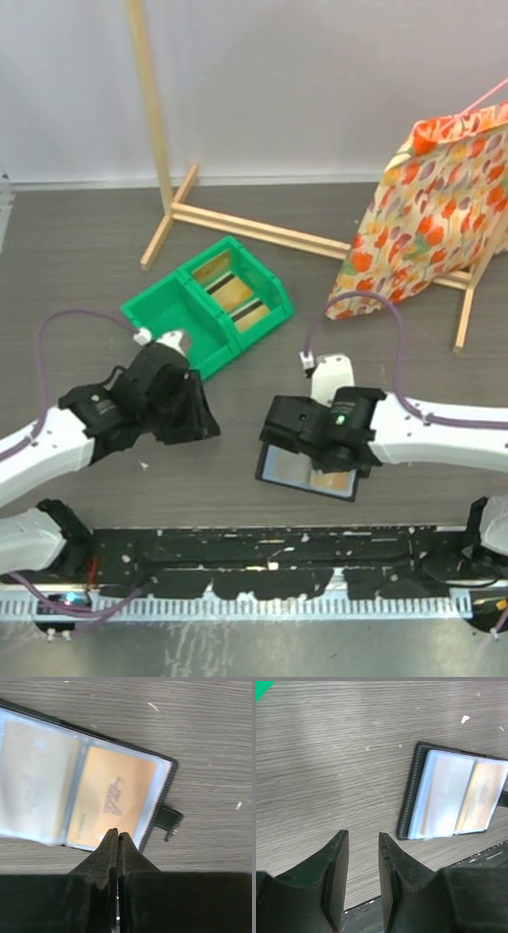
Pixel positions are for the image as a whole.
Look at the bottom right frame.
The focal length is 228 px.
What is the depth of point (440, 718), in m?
0.221
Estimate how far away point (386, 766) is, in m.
0.213
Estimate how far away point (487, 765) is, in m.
0.265
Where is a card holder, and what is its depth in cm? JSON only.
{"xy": [414, 802], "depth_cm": 23.7}
